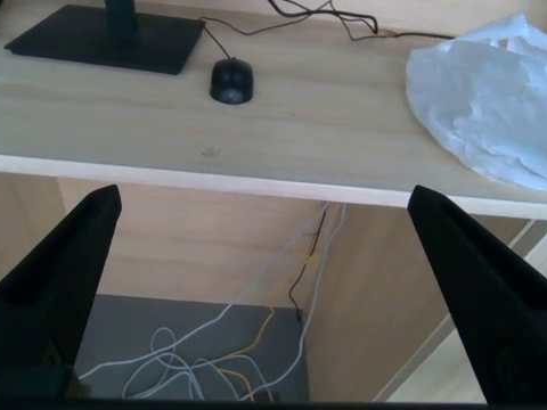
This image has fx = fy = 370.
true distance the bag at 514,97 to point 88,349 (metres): 1.236
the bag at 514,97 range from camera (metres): 0.374
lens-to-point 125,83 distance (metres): 0.440
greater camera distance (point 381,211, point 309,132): point 381,211
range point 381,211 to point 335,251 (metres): 0.264
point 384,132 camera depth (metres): 0.439
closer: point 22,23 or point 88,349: point 22,23
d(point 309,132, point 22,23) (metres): 0.467
